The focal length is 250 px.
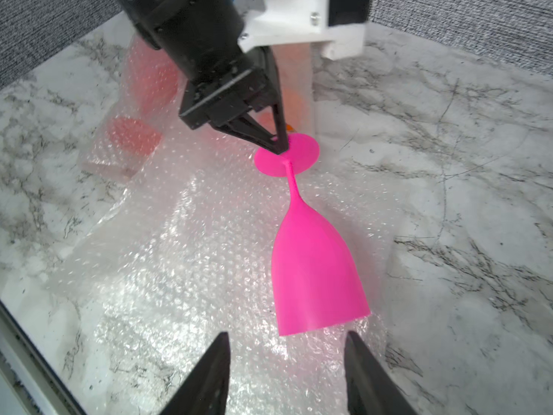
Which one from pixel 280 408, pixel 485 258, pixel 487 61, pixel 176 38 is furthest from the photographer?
pixel 487 61

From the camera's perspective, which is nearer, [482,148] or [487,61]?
[482,148]

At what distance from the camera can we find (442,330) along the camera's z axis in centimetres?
25.7

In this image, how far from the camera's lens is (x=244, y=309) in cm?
28.6

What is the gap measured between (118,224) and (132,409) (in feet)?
0.671

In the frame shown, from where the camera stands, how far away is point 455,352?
0.248 m

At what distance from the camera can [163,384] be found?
0.861 ft

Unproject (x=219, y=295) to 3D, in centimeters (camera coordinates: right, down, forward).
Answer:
(-6.5, 9.5, 29.6)

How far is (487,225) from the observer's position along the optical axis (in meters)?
0.301

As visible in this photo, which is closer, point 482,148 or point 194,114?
point 194,114

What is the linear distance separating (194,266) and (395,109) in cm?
37.6

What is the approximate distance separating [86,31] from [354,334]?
0.801m

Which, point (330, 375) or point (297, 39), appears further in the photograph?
point (330, 375)

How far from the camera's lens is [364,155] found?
367mm

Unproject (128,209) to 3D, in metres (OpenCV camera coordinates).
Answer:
(-0.206, 0.002, 0.362)

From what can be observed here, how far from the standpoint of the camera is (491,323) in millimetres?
255

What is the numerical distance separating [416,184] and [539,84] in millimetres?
302

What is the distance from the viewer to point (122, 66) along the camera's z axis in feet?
1.703

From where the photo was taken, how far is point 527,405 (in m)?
0.224

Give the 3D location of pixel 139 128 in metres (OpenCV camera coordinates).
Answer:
(-0.178, -0.097, 0.337)

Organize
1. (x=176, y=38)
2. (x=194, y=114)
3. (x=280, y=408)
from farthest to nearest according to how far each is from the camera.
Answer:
(x=280, y=408) > (x=194, y=114) > (x=176, y=38)

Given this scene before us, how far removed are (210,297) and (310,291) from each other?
152mm

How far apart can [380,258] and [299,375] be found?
0.149 metres
